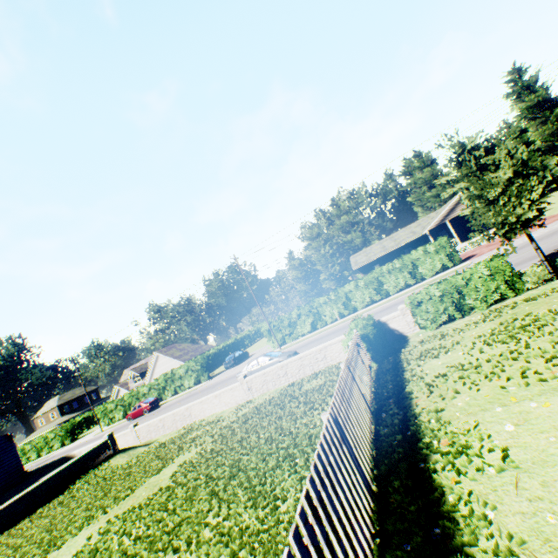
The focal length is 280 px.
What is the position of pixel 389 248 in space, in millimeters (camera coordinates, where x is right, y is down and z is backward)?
(16356, -4461, -41375)

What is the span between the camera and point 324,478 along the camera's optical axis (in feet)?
9.22

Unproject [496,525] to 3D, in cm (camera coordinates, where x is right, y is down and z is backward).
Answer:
(208, 235, -267)

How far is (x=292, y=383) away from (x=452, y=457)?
12.3 m

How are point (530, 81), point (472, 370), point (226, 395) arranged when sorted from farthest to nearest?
point (530, 81)
point (226, 395)
point (472, 370)

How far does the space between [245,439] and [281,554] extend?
543 cm

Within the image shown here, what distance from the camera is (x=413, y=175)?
79562 mm

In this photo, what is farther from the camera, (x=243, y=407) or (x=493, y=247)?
(x=493, y=247)

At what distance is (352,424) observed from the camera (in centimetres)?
444

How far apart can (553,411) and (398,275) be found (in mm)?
26248

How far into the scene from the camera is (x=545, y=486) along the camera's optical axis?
110 inches

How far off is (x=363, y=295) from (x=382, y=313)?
343 inches

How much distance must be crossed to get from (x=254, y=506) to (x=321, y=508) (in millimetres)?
3149

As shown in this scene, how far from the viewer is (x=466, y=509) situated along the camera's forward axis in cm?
295

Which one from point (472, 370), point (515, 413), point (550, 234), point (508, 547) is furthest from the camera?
point (550, 234)

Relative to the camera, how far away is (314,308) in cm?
3158

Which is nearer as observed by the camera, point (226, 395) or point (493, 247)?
point (226, 395)

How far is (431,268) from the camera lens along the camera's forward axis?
1075 inches

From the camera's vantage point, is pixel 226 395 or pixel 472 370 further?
pixel 226 395

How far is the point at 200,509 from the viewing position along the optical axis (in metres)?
5.61

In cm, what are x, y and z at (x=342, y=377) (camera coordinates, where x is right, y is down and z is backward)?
(121, 188, -534)

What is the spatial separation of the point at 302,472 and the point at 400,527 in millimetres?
2488

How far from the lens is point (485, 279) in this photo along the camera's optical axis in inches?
465
